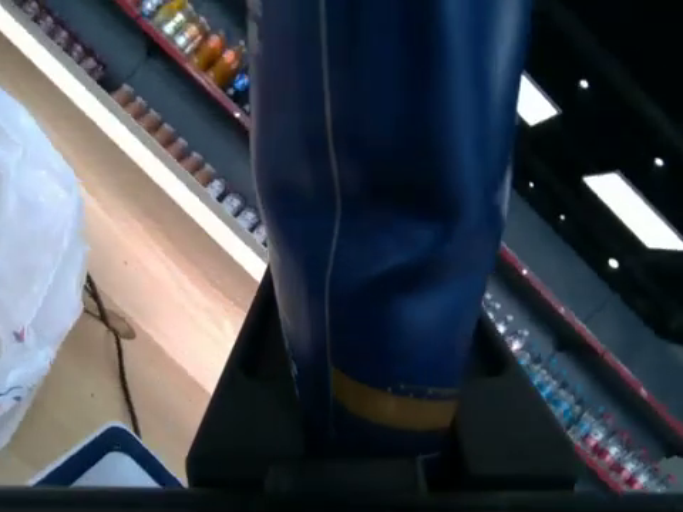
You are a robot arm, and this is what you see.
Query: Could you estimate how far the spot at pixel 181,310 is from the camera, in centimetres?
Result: Around 55.0 cm.
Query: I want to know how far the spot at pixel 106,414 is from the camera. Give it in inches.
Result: The spot at pixel 106,414 sits about 15.2 in away.
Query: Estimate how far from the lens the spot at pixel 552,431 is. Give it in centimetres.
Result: Somewhere near 7.1 cm.
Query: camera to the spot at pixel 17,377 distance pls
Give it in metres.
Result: About 0.276 m from the camera.
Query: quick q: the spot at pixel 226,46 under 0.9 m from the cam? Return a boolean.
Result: false
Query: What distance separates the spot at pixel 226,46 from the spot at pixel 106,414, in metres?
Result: Close to 1.780 m.
